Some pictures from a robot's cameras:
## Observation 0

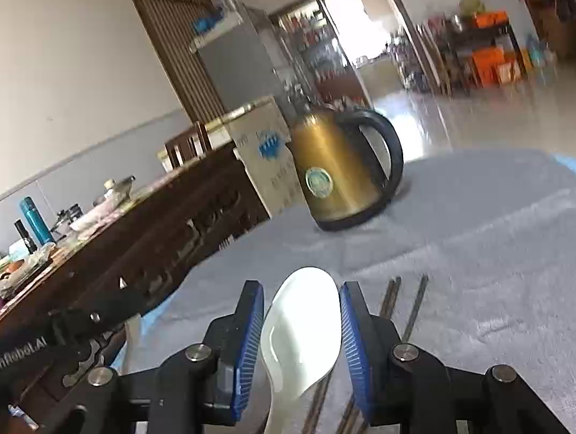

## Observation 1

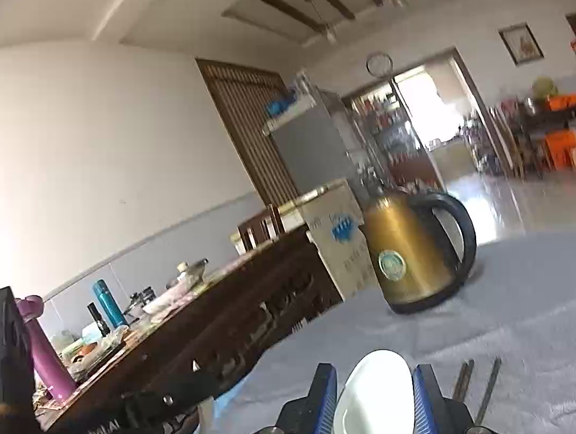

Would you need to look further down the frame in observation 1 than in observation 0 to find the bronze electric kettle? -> yes
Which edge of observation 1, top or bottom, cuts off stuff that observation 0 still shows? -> bottom
